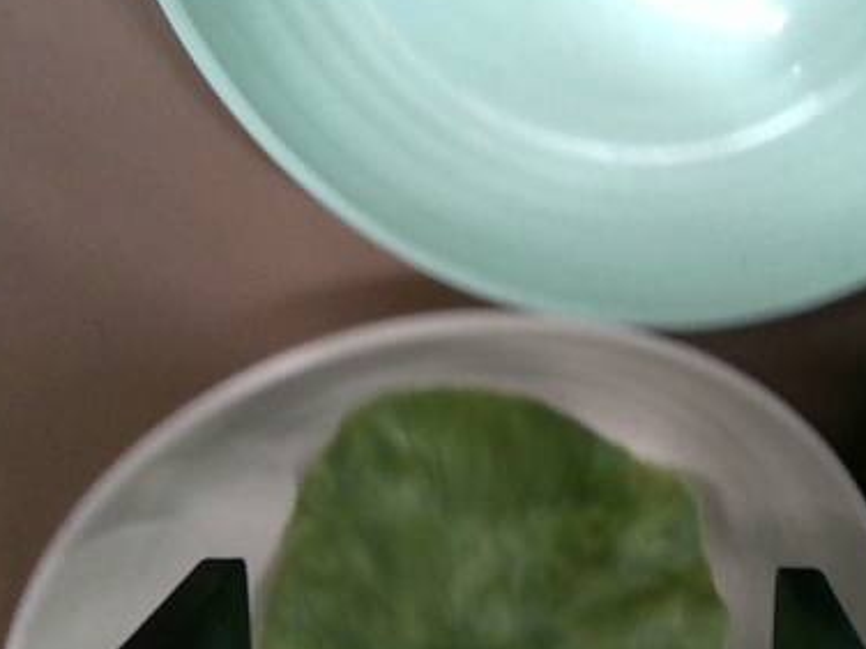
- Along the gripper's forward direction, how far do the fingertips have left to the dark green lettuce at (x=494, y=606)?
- Roughly 18 millimeters
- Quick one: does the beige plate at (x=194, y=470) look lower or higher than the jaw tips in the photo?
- Higher
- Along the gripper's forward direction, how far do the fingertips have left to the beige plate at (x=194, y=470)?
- Roughly 21 millimeters
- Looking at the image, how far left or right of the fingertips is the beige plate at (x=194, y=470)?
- Left 67 millimeters
